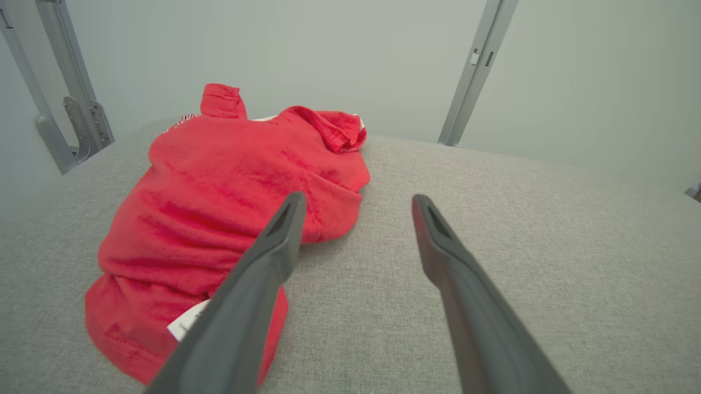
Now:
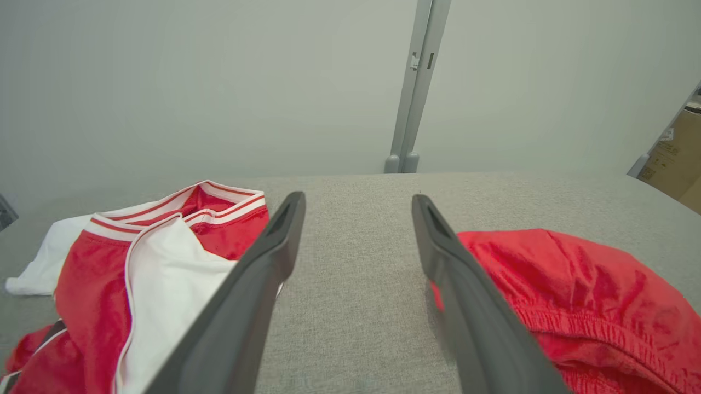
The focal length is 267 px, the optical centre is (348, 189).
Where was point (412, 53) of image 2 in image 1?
[473, 50]
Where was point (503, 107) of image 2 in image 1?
[554, 114]
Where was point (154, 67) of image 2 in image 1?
[258, 33]
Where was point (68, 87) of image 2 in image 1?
[187, 40]
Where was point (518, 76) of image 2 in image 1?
[573, 86]
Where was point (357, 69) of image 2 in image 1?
[424, 58]
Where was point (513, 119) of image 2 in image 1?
[563, 128]
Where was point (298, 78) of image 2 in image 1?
[371, 59]
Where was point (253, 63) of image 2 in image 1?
[337, 41]
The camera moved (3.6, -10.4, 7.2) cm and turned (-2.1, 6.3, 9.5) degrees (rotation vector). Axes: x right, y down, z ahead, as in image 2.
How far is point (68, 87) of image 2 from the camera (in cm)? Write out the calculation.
Match in image 1: (187, 40)
Lens distortion: too large to triangulate
Depth by eye ~ 47.1 cm
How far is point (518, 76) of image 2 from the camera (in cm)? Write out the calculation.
Match in image 1: (573, 86)
Lens distortion: too large to triangulate
Depth by eye ~ 65.5 cm
